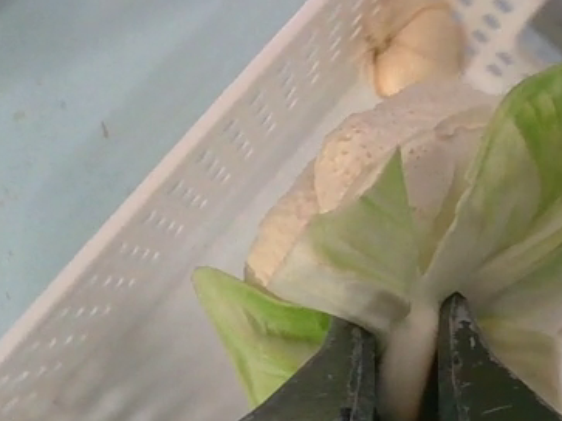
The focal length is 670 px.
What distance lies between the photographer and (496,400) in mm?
82

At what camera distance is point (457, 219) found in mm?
121

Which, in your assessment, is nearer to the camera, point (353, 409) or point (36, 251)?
point (353, 409)

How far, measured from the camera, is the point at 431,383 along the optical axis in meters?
0.113

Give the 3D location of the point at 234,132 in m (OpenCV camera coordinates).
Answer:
(-0.016, -0.029, 0.261)

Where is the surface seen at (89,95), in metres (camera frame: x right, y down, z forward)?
(-0.085, -0.053, 0.331)

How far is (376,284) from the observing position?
118 mm

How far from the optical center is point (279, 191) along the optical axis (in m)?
0.322

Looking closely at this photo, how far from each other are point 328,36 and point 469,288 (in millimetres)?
167

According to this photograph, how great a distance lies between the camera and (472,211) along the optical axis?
0.402 ft

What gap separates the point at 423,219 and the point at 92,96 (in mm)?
241

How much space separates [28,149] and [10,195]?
0.88 inches

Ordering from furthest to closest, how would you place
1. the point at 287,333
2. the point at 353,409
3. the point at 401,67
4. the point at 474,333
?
1. the point at 401,67
2. the point at 287,333
3. the point at 474,333
4. the point at 353,409

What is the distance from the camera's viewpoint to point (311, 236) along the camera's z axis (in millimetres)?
123

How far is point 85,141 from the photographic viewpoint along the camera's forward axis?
12.94 inches

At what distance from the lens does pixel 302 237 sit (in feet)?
0.412

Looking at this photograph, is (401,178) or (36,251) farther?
(36,251)

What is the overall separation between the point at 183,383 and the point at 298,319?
0.612 feet

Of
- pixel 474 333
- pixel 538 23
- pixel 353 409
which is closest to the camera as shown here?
pixel 353 409

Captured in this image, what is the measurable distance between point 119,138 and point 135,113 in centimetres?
1.3

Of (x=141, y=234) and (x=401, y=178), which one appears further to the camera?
(x=141, y=234)

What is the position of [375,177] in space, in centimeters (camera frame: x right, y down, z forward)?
(1.9, -0.6, 12.8)

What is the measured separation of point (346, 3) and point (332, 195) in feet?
0.477
